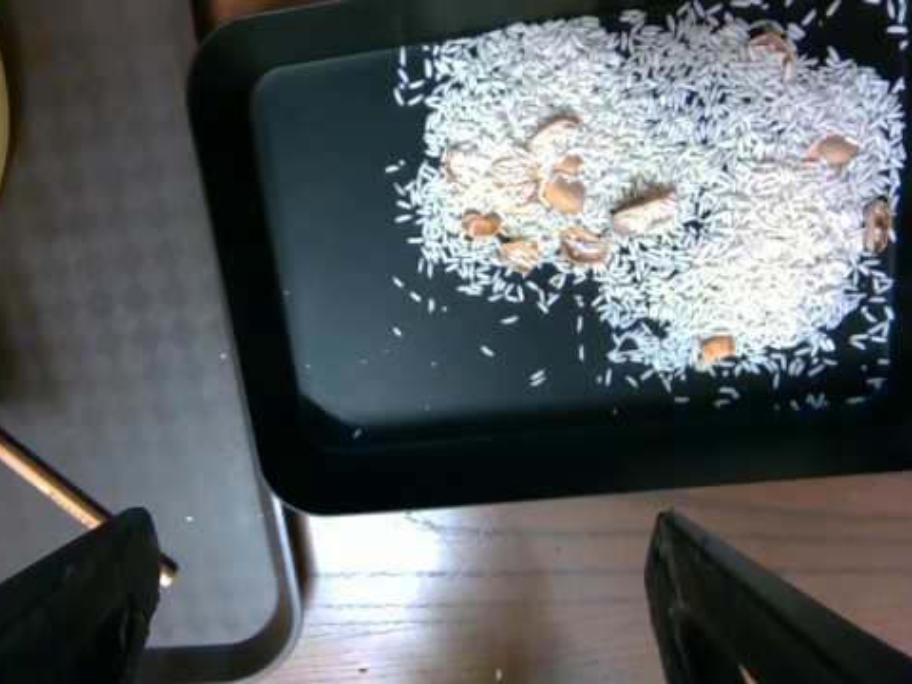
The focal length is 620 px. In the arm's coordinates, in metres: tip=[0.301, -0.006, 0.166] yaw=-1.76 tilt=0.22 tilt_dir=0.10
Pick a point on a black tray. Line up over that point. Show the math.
Black tray: pixel (403, 424)
Where the gripper would land: (423, 334)
Offset right in the picture ≈ -0.008 m
Offset up in the picture ≈ -0.041 m
Picture right, in the arm's axes = (cos(yaw), sin(yaw)) = (cos(-1.76), sin(-1.76)) = (-0.188, -0.982)
Picture up, in the arm's axes = (-sin(yaw), cos(yaw)) = (0.982, -0.188)
Move = offset right × picture right + offset up × picture up = -0.008 × (-0.188, -0.982) + (-0.041) × (0.982, -0.188) = (-0.039, 0.016) m
Goal = tip + move = (0.301, -0.006) + (-0.039, 0.016) = (0.262, 0.010) m
Distance to move = √((-0.039)² + 0.016²) = 0.042 m
Lined up to begin with (within 0.02 m)? 0.042 ≥ 0.02, so no
